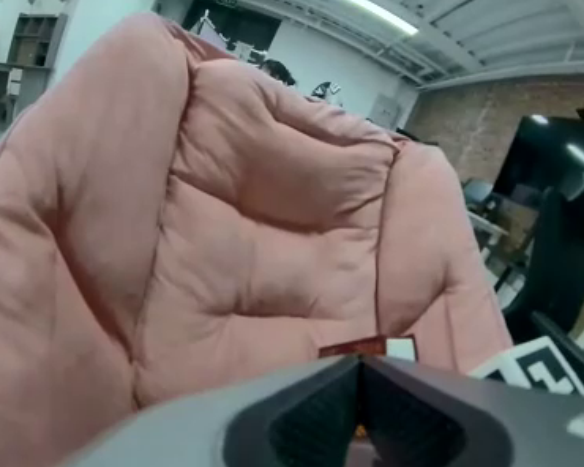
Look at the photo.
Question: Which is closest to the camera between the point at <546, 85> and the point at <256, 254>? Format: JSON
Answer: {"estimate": "point at <256, 254>"}

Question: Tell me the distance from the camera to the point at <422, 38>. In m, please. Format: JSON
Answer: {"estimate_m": 2.36}

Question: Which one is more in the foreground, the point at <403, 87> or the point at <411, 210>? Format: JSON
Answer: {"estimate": "point at <411, 210>"}

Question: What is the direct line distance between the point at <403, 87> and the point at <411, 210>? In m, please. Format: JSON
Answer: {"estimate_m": 4.57}

